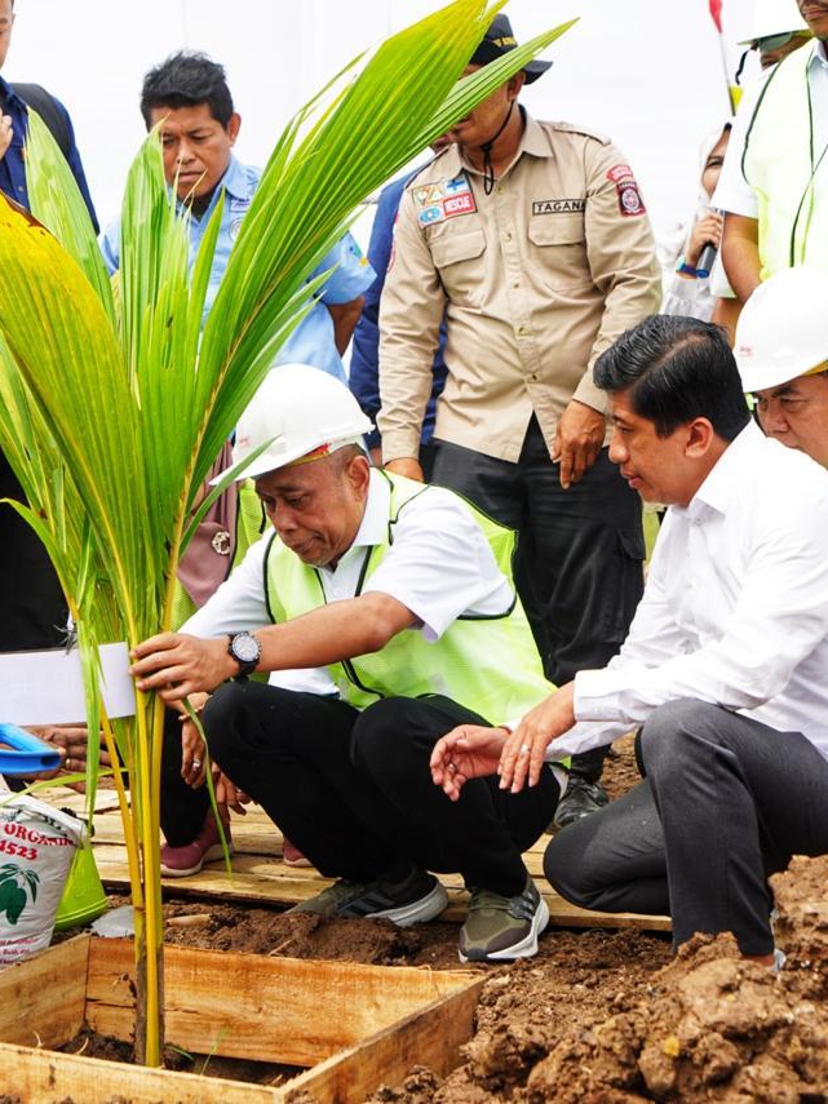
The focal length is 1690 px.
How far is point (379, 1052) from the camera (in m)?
2.648
